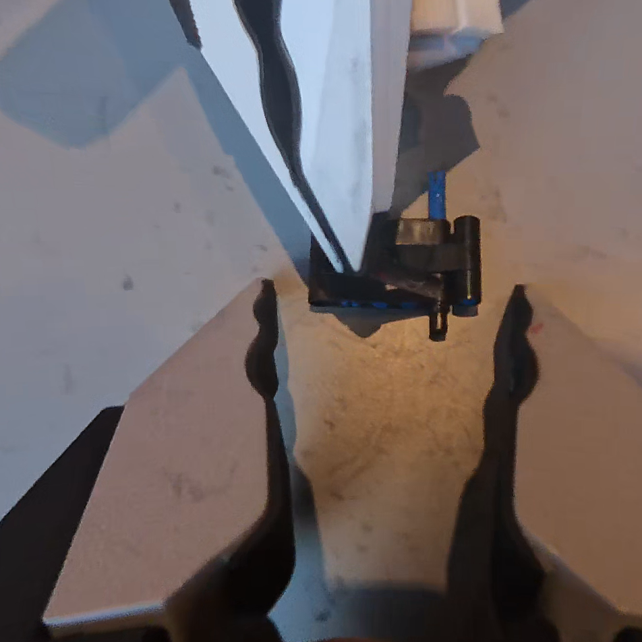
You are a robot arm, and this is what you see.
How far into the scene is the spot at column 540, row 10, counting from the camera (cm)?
Looks like 17.0 cm.
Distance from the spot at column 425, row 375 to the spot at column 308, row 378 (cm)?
The distance is about 3.2 cm.
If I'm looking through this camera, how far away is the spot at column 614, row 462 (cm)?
I'd say 7.4 cm.
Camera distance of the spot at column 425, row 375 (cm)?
Around 14.6 cm.
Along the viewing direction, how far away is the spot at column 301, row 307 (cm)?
Around 15.5 cm.
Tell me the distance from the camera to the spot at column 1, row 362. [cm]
16.2 cm or so.
